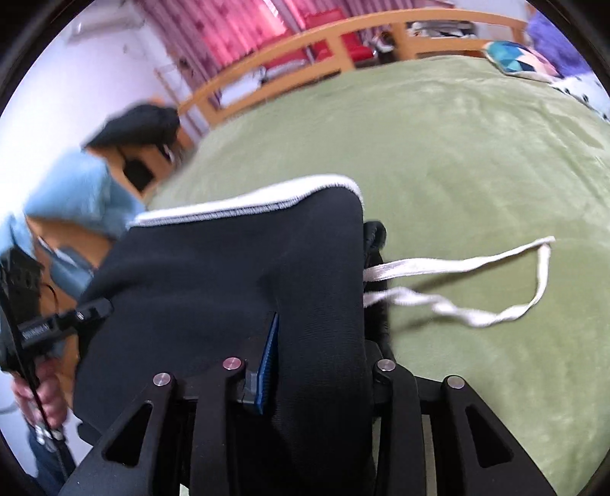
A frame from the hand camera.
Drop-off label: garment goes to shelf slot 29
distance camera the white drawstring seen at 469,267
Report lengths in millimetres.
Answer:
168 millimetres.
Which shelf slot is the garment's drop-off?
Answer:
Slot 29
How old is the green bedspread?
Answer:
I can't tell its age from a photo.
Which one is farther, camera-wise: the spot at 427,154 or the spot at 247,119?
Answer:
The spot at 247,119.
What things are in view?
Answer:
Black garment with white cord, grippers, bed, pillows, wooden rail, pink curtains, a hand.
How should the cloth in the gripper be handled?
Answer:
Keep a firm but gentle grip on the fabric and don't let its loose cord snag.
